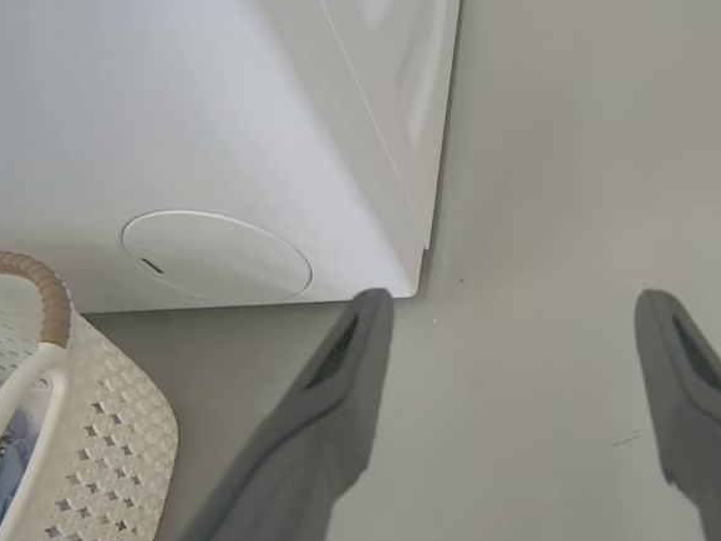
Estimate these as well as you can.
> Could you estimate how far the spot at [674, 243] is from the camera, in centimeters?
Its depth is about 36.6 cm.
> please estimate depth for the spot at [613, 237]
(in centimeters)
The camera is 38.5 cm from the spot at [613, 237].
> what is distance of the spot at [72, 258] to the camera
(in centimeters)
Maybe 40.7 cm.
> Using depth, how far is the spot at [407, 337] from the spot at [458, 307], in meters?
~0.037 m
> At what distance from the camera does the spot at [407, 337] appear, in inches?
Maybe 15.9 in.
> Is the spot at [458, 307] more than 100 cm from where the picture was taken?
No.
